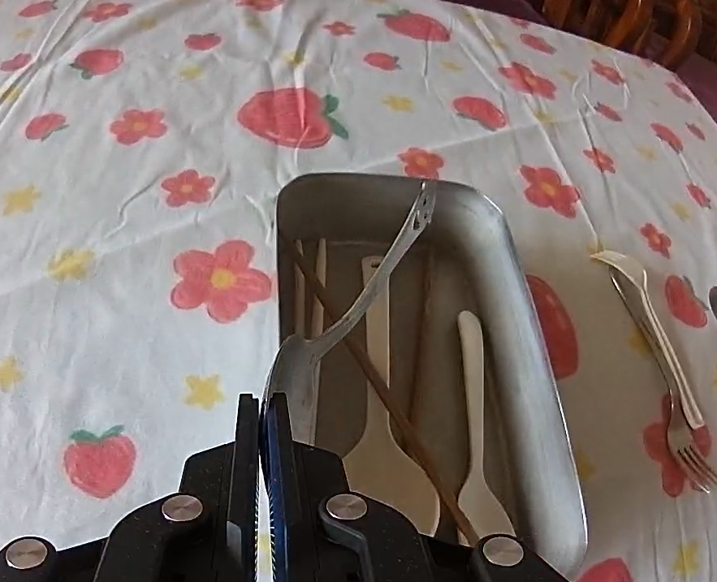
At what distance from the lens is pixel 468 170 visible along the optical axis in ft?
1.186

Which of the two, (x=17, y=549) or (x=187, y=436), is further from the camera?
(x=187, y=436)

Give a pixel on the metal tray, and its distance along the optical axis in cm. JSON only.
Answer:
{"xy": [536, 350], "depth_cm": 22.1}

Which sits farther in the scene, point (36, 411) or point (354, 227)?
point (354, 227)

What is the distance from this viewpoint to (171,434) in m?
0.212

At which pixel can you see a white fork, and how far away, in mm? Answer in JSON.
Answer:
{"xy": [650, 317], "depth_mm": 303}

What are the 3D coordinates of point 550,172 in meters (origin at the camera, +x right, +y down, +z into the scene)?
(0.161, -0.095, 0.385)

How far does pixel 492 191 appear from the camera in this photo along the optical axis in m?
0.354

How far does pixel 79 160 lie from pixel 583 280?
359 millimetres

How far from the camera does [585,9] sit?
0.790m

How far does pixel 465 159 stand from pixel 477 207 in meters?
0.116

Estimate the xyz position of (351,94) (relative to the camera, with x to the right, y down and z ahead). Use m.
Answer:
(-0.002, -0.162, 0.393)

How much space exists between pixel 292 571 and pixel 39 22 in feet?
1.926

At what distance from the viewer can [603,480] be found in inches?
9.52

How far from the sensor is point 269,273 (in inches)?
10.82

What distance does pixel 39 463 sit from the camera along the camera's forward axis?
0.613 ft

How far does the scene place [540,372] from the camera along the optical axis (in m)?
0.217

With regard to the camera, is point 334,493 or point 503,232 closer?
point 334,493

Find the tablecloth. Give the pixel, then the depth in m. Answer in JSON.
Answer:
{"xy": [20, 236], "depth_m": 0.254}

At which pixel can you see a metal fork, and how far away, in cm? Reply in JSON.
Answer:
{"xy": [670, 398], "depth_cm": 28.2}

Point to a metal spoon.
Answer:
(349, 313)

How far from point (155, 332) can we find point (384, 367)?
118mm
